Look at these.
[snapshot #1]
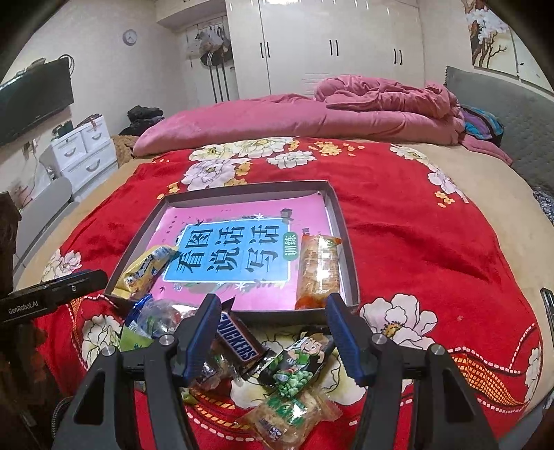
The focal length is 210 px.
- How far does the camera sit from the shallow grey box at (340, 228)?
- I'd say 26.6 cm.
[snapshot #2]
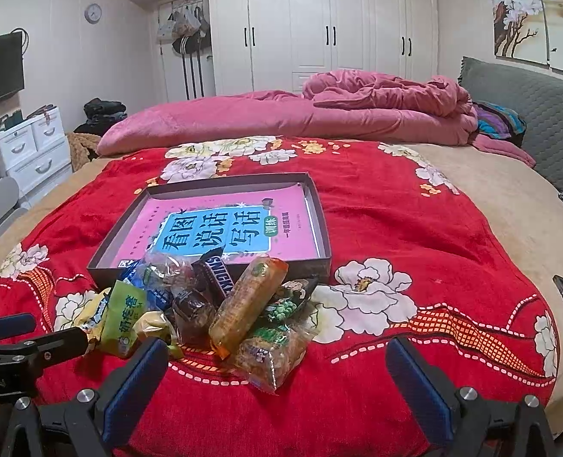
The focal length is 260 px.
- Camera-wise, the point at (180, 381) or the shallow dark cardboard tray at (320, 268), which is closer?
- the point at (180, 381)
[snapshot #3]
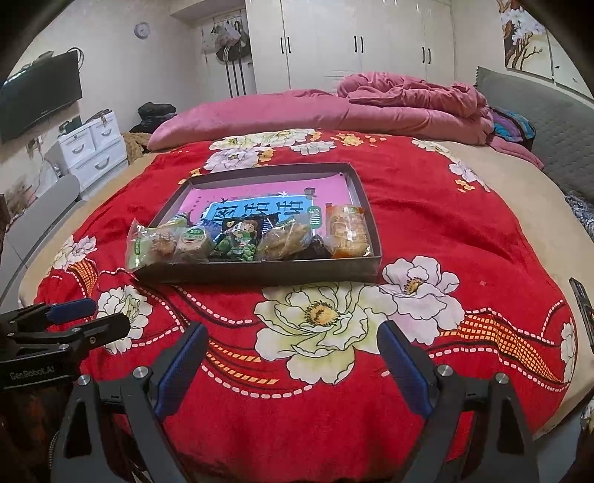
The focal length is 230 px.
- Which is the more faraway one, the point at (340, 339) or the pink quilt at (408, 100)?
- The pink quilt at (408, 100), by depth.
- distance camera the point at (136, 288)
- I'd say 23.5 cm.
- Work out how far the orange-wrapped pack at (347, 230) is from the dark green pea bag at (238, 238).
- My estimate is 11.8 cm.
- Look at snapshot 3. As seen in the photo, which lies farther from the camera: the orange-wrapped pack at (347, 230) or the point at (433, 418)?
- The orange-wrapped pack at (347, 230) sits farther back.
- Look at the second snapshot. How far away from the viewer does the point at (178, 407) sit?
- 16.7 cm from the camera.
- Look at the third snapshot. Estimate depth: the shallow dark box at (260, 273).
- About 22.5 cm.
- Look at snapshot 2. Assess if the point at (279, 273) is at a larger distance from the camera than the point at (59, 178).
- Nope.
